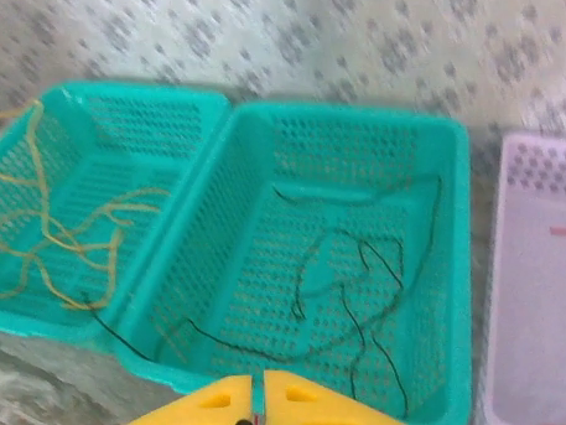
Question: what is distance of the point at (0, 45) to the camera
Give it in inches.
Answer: 26.5

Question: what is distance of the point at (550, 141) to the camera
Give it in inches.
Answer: 21.0

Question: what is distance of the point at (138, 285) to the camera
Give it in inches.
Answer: 16.0

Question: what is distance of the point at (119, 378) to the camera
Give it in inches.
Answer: 18.0

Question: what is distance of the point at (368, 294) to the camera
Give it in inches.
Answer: 19.9

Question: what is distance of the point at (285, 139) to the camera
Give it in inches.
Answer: 23.1

